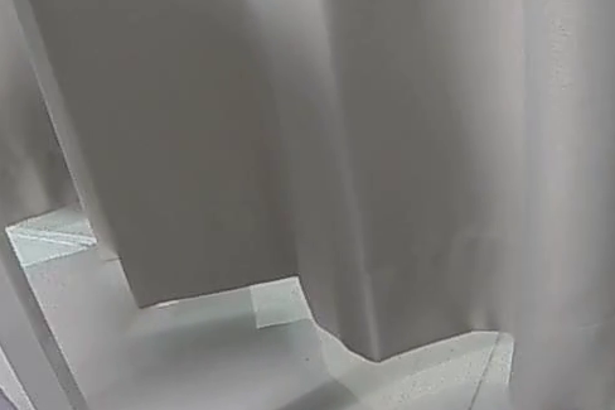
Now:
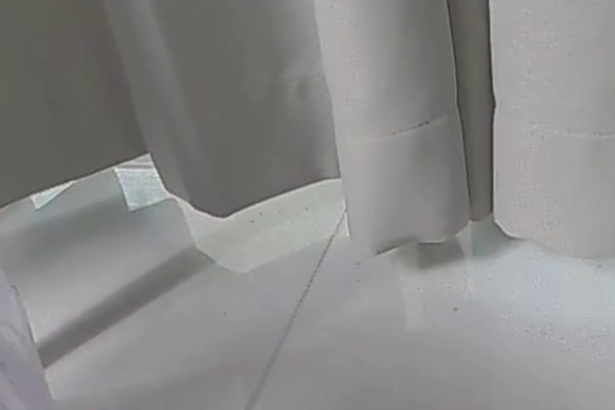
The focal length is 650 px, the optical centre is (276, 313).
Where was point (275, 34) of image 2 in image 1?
[462, 203]
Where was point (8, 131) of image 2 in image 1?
[164, 241]
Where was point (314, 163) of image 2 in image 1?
[466, 315]
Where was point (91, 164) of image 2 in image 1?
[241, 281]
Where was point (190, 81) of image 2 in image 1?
[375, 235]
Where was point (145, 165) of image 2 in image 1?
[291, 288]
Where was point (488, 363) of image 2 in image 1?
out of view
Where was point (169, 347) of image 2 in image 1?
out of view
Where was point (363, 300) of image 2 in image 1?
out of view
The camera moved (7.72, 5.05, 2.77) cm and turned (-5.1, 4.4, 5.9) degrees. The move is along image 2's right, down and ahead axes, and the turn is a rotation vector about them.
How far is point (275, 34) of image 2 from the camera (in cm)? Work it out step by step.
Match in image 1: (462, 203)
Lens distortion: too large to triangulate
Estimated depth ≈ 36.7 cm
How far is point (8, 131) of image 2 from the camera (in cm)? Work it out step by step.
Match in image 1: (164, 241)
Lens distortion: too large to triangulate
Estimated depth ≈ 51.2 cm
